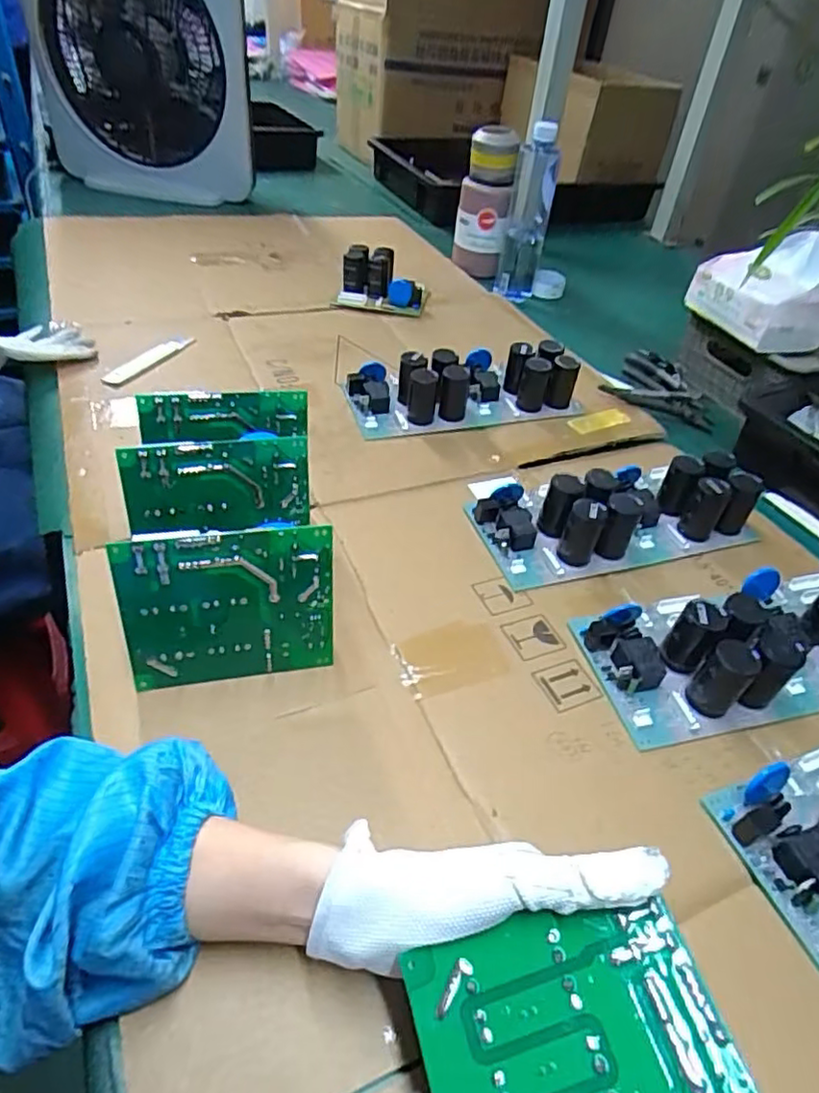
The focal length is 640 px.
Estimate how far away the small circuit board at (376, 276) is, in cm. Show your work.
Edge pixels: (342, 281), (427, 292)
Real span: about 12.1 cm
Apparent span = sqrt((427 - 342)^2 + (292 - 281)^2) = 86 px
Distance from the camera = focal length * real span / apparent span = 640 * 12.1 / 86 = 90.0 cm
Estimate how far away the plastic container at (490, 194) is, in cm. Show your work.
Edge pixels: (497, 125), (472, 278)
Real span: about 24.4 cm
Apparent span = sqrt((497 - 472)^2 + (278 - 125)^2) = 155 px
Distance from the camera = focal length * real span / apparent span = 640 * 24.4 / 155 = 100.7 cm
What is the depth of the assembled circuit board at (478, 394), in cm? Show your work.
Edge pixels: (346, 399), (578, 373)
Real span: about 25.8 cm
Apparent span = sqrt((578 - 346)^2 + (399 - 373)^2) = 233 px
Distance from the camera = focal length * real span / apparent span = 640 * 25.8 / 233 = 70.9 cm
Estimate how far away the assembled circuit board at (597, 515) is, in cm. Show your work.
Edge pixels: (484, 543), (761, 489)
Real span: about 25.9 cm
Apparent span = sqrt((761 - 484)^2 + (543 - 489)^2) = 282 px
Distance from the camera = focal length * real span / apparent span = 640 * 25.9 / 282 = 58.8 cm
